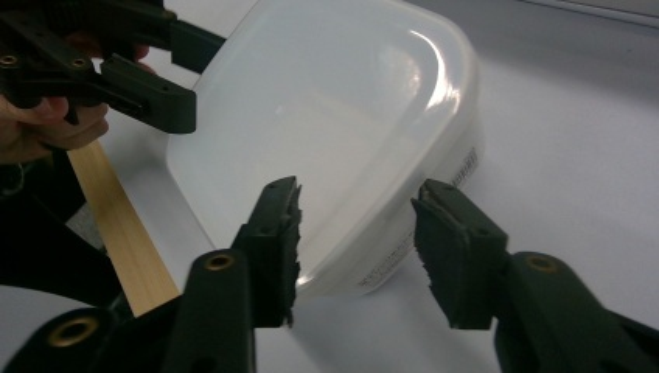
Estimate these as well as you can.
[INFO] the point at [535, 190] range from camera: 14.8 cm.
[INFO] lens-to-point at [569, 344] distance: 4.7 cm.
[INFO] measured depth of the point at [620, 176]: 13.7 cm.
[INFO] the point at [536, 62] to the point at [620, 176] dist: 7.1 cm.
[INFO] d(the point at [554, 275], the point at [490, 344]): 8.5 cm.
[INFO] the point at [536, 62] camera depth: 17.3 cm.
